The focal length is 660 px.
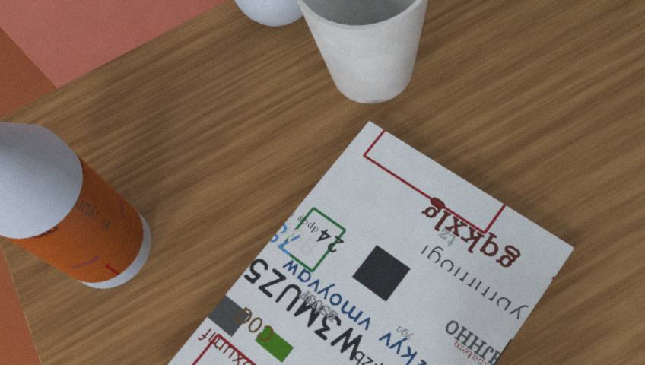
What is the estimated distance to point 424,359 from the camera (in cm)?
39.2

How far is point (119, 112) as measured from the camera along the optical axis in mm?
509

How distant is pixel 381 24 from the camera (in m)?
0.382

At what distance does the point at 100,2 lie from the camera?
3.030 feet

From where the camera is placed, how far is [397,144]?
0.450 m

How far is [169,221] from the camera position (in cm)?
46.7

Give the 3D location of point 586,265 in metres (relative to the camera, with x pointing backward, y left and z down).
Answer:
(-0.417, -0.166, 0.052)

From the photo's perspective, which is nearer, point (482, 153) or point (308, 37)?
point (482, 153)

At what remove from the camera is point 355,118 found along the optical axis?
0.481m

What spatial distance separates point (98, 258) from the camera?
0.409 metres

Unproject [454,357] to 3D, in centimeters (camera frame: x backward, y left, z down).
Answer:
(-39.0, -7.8, 10.3)

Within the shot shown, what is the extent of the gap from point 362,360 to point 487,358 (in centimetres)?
7.3

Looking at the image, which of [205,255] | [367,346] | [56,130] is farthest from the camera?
[56,130]

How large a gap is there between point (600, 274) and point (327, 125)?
0.681 feet

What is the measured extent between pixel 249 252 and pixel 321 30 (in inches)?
6.15

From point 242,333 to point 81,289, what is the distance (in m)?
0.125

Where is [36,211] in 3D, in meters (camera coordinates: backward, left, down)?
(-0.341, 0.147, 0.015)

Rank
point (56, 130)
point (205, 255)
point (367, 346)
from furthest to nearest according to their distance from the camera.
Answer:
point (56, 130)
point (205, 255)
point (367, 346)

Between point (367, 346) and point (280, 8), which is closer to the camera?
point (367, 346)

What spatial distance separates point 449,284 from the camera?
16.04 inches

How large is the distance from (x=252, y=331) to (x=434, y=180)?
152 mm

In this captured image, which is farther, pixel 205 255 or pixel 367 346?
pixel 205 255

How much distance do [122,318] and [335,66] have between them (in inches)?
8.68
